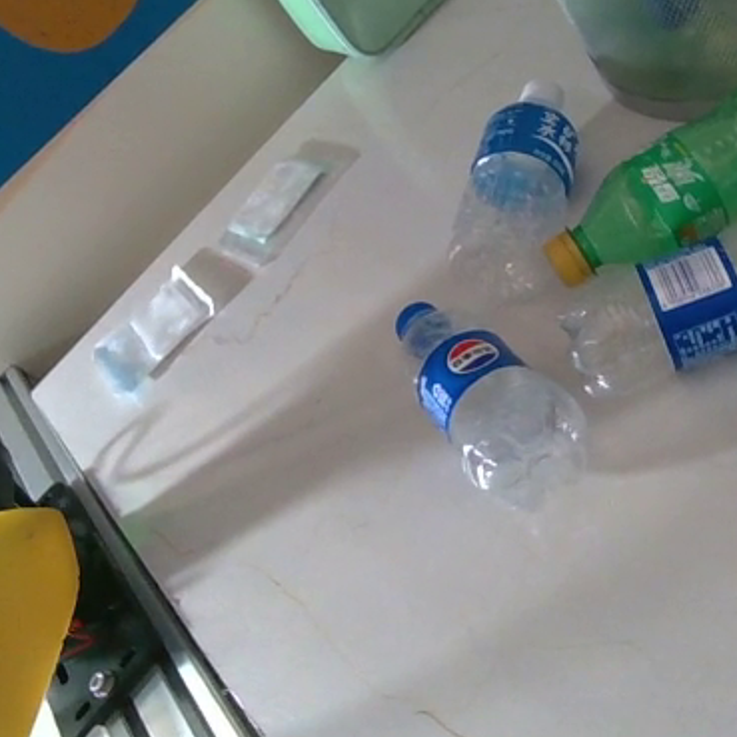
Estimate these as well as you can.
As seen in the picture, which way should the gripper move horizontally to close the gap between itself and the green bottle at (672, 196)? Right
What camera-frame translation would place the yellow cap at (560, 250) exactly where the green bottle at (672, 196) is (left/right, up/down, forward/back)? Right: 2.1 inches, up: 1.1 inches, back: 1.1 inches
